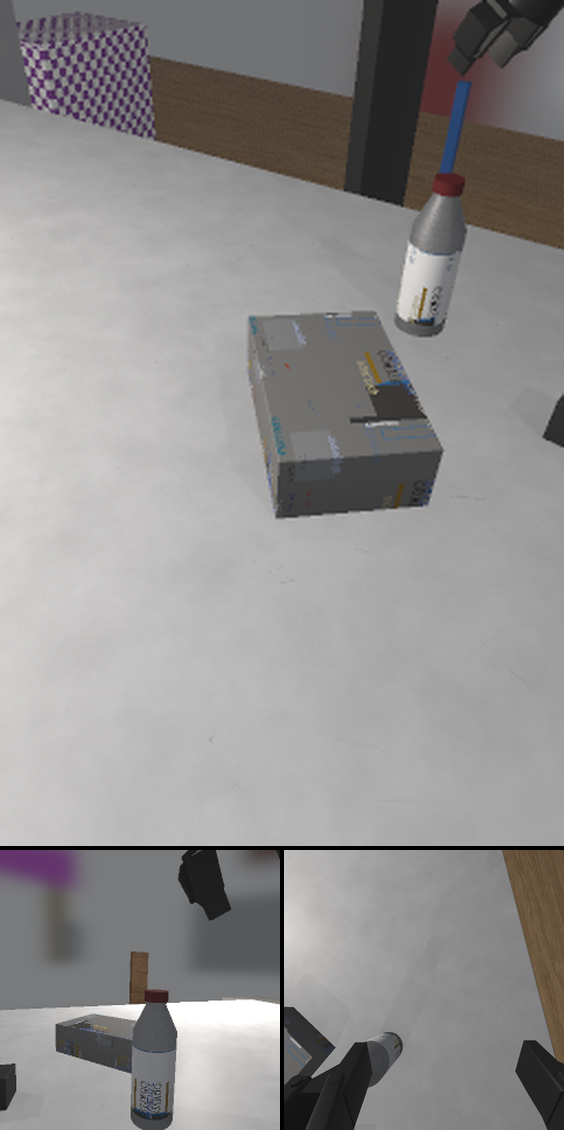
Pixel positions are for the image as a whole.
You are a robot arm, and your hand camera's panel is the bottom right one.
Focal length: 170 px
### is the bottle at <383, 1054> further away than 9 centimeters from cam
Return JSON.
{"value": true}

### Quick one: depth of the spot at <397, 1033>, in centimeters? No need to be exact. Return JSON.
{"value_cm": 35}

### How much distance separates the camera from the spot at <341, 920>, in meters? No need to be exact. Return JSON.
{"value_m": 0.38}

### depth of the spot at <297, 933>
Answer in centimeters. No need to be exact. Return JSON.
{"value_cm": 38}

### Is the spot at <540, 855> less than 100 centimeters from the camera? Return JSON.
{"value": false}

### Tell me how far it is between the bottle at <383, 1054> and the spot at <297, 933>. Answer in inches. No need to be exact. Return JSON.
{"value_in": 14}

